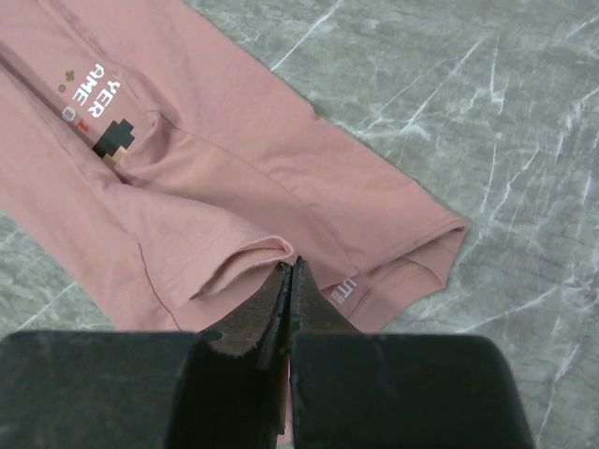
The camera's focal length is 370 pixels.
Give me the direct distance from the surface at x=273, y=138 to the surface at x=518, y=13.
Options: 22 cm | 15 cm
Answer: 22 cm
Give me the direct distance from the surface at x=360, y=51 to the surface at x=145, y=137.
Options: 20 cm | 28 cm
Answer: 20 cm
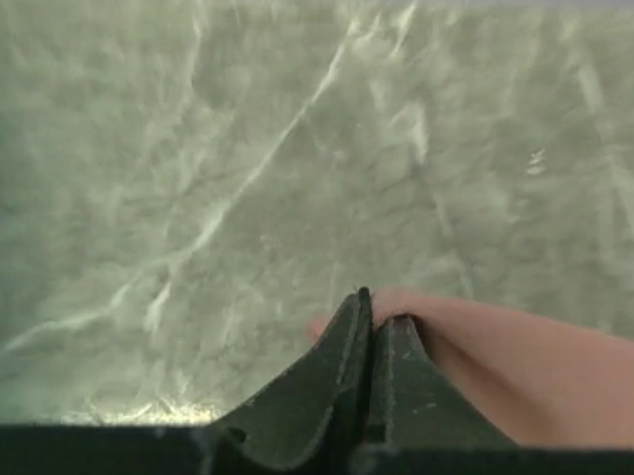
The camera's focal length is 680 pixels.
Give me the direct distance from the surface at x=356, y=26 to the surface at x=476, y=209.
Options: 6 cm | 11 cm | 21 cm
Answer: 11 cm
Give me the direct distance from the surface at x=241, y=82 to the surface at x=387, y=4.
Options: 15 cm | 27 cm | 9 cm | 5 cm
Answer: 9 cm
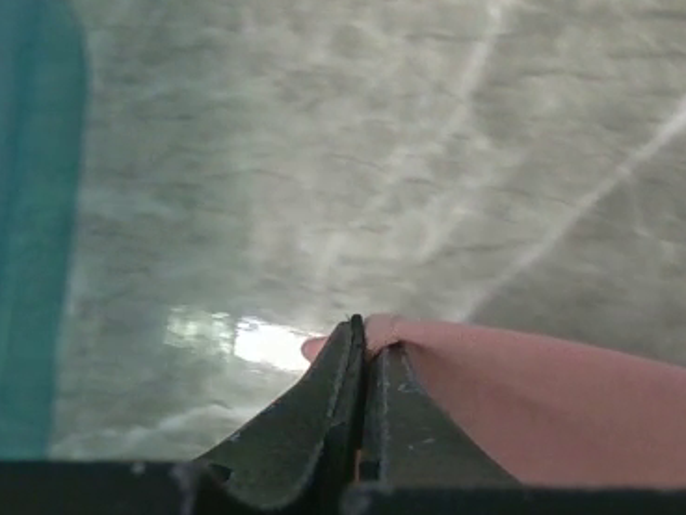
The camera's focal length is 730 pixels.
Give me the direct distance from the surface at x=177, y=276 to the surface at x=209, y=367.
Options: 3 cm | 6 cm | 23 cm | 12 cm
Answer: 3 cm
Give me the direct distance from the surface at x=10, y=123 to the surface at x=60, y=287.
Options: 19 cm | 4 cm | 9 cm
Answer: 9 cm
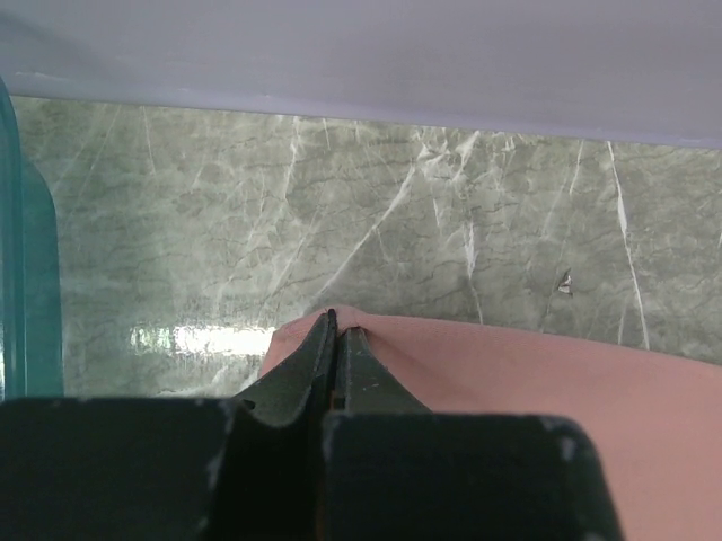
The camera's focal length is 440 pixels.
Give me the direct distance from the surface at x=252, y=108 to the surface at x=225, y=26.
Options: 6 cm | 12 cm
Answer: 6 cm
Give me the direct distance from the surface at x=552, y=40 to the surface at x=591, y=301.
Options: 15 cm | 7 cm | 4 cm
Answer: 15 cm
